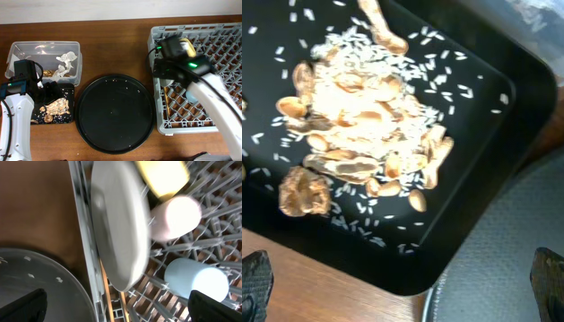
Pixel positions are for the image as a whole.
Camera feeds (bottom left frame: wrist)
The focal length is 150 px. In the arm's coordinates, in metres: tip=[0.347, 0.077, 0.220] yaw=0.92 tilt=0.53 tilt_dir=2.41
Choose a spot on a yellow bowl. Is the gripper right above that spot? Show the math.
Yellow bowl: pixel (161, 175)
Spot straight below the gripper: (113, 276)
Offset right in the image ≈ 0.072 m
Offset up in the image ≈ 0.150 m
Image right, in the arm's axes = (cos(yaw), sin(yaw)) = (cos(0.92), sin(0.92)) = (0.606, 0.796)
Image up, in the arm's axes = (-sin(yaw), cos(yaw)) = (-0.796, 0.606)
Move = offset right * image right + offset up * image up = 0.072 * (0.606, 0.796) + 0.150 * (-0.796, 0.606) = (-0.076, 0.148) m
Goal = tip + move = (0.347, 0.077) + (-0.076, 0.148) = (0.271, 0.225) m
Distance to move = sqrt((-0.076)^2 + 0.148^2) = 0.166 m
Lined up (within 0.02 m)? 0.166 >= 0.02, so no
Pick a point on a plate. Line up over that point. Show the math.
Plate: pixel (118, 229)
Spot straight below the gripper: (113, 276)
Offset right in the image ≈ 0.005 m
Offset up in the image ≈ 0.058 m
Image right, in the arm's axes = (cos(yaw), sin(yaw)) = (cos(0.92), sin(0.92)) = (0.606, 0.796)
Image up, in the arm's axes = (-sin(yaw), cos(yaw)) = (-0.796, 0.606)
Move = offset right * image right + offset up * image up = 0.005 * (0.606, 0.796) + 0.058 * (-0.796, 0.606) = (-0.043, 0.039) m
Goal = tip + move = (0.347, 0.077) + (-0.043, 0.039) = (0.304, 0.116) m
Distance to move = sqrt((-0.043)^2 + 0.039^2) = 0.058 m
Lined up before the move (within 0.02 m)? 0.058 >= 0.02, so no
